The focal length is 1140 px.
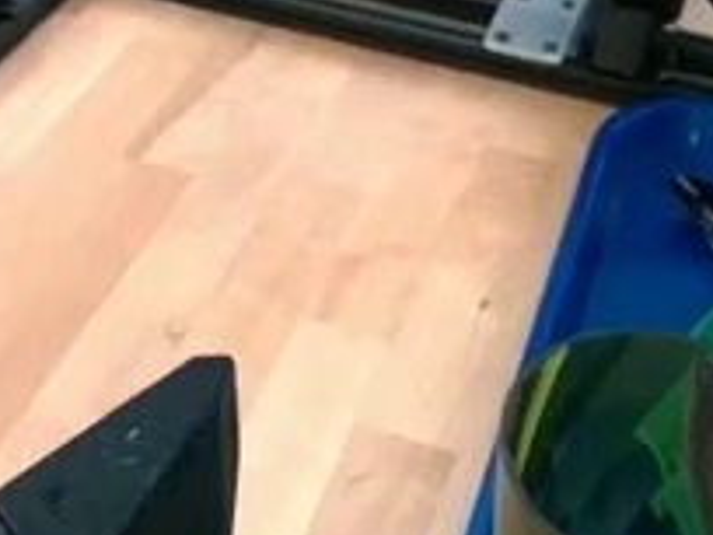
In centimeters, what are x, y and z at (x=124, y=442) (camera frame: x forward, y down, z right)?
(8.5, 1.3, -1.7)

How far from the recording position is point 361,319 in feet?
1.832

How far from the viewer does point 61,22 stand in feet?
2.364

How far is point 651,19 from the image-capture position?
2.184ft

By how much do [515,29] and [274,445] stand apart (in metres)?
0.327

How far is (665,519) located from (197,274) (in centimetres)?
28.1

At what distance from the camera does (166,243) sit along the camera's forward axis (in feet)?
1.936

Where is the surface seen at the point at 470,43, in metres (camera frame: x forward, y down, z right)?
(0.699, -0.139, 0.071)

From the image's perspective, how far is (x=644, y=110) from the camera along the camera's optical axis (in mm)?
646

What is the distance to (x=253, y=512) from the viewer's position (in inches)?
18.88

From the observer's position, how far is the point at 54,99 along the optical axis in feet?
2.186

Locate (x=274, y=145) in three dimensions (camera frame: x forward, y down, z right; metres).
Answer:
(0.649, -0.071, -0.047)

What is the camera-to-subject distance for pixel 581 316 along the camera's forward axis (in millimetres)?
559

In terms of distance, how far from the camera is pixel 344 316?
0.560 metres

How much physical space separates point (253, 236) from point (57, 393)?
0.445 ft
